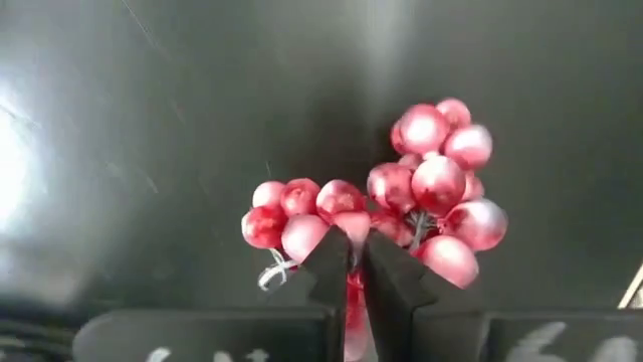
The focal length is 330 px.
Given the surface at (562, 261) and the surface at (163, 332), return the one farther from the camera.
surface at (562, 261)
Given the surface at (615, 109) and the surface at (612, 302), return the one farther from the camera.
surface at (612, 302)
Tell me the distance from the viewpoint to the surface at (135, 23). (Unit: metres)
0.151
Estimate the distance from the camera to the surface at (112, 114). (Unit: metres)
0.166
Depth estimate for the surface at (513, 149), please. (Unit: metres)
0.166
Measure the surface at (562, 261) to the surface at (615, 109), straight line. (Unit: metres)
0.088
